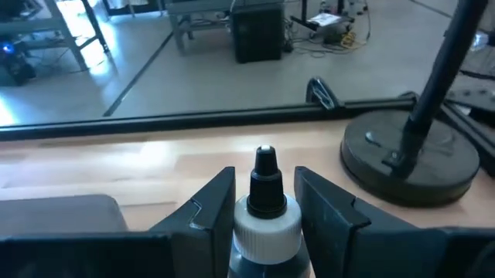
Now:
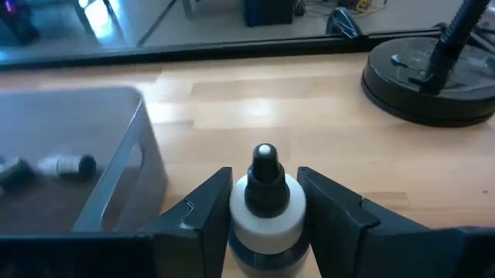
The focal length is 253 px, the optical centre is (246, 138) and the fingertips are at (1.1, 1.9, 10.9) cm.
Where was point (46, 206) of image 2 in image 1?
out of view
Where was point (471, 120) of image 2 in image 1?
[441, 201]
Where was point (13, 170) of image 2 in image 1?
out of view
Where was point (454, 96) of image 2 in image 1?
[423, 181]
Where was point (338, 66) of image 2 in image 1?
[319, 136]
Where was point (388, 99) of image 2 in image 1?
[364, 178]
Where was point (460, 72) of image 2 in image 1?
[429, 152]
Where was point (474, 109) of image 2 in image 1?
[444, 192]
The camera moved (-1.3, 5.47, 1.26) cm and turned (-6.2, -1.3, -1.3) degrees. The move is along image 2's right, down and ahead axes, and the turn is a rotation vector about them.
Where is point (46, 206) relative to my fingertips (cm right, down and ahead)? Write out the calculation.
Match in image 1: out of view, so can't triangulate
Depth: about 21.0 cm
Right of the camera: about -16.9 cm
Down from the camera: about 5.8 cm
From the fingertips = (right, down, depth) - fingertips = (-16.9, 5.8, 21.0) - (1.1, 1.9, 10.9) = (-18.0, 3.9, 10.1) cm
Between the fingers? no
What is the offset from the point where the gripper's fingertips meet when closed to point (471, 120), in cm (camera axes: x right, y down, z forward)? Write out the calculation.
Match in image 1: (441, 201)
Lens distortion: small
Corrected for the turn = (441, 201) rotated by (6.2, 1.3, 1.3) degrees = (445, 178)
Parallax in y = 178 - 120 = 58 px
Pixels from centre = 178 - 138 = 40 px
Depth = (focal length * move down - pixels from centre * move ahead) / parallax = (253 * 5.47 - 40 * 1.26) / 58 = (1383.91 - 50.4) / 58 = 1333.51 / 58 = 23.0 cm
Right of the camera: about 20.7 cm
Down from the camera: about -1.7 cm
From the fingertips = (right, down, depth) - fingertips = (20.7, -1.7, 23.0) - (1.1, 1.9, 10.9) = (19.6, -3.6, 12.1) cm
Between the fingers? no
